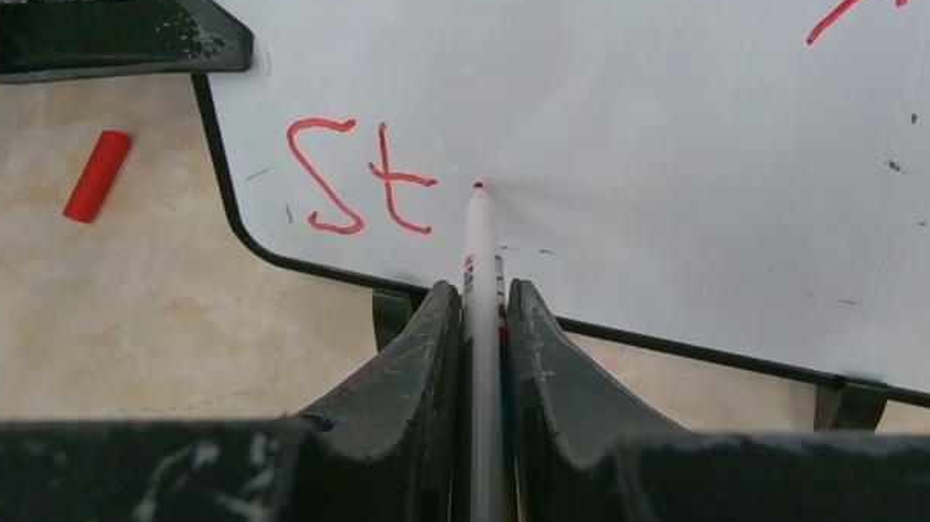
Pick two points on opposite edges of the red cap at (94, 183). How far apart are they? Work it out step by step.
Physical size ≈ 4.3 cm
Edges: (76, 221), (121, 130)
Apparent size = √((121 - 76)² + (221 - 130)²) = 102 px
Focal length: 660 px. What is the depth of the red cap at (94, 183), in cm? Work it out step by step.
Depth = focal length × physical size / apparent size = 660 × 4.3 / 102 = 27.8 cm
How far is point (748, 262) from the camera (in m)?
0.197
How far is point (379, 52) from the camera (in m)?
0.193
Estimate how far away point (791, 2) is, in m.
0.155
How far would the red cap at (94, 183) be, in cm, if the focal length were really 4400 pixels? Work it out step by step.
Depth = focal length × physical size / apparent size = 4400 × 4.3 / 102 = 185.5 cm
